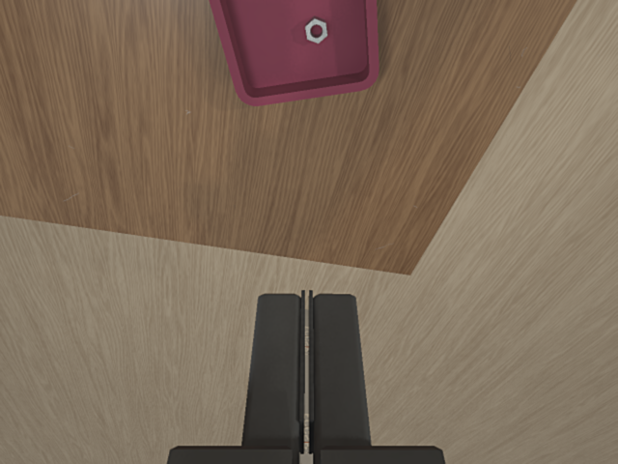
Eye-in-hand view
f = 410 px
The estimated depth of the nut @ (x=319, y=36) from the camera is 32.7 centimetres.
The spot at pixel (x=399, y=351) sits 192.2 centimetres from the camera.
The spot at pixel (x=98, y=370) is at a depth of 204.8 centimetres.
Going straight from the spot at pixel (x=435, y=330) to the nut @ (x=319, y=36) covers 167.5 centimetres.
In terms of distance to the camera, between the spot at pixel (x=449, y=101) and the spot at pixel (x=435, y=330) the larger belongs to the spot at pixel (x=435, y=330).
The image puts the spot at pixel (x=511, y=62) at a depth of 35.0 centimetres.
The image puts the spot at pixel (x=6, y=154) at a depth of 41.4 centimetres.
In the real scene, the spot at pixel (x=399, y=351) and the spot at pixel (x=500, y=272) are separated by 64.3 centimetres, point to point.
